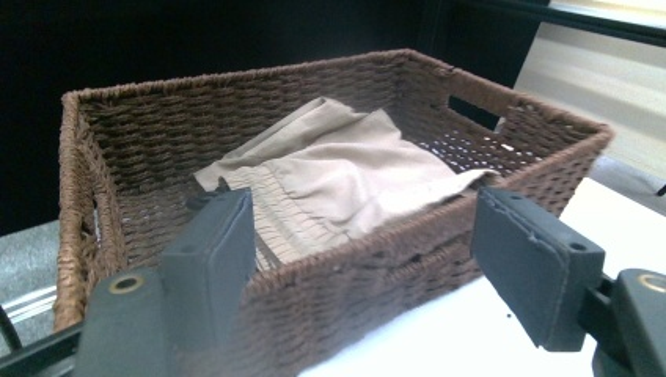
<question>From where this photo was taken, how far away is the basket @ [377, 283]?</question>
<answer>Roughly 8.2 in.</answer>
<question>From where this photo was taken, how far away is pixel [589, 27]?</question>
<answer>Roughly 36.4 in.</answer>
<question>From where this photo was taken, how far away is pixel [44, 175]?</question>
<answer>Roughly 38.4 in.</answer>
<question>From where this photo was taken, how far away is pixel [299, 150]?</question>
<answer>Roughly 15.5 in.</answer>
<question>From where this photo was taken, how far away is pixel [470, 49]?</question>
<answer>Roughly 49.2 in.</answer>
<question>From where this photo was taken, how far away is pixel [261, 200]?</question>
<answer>Roughly 12.6 in.</answer>
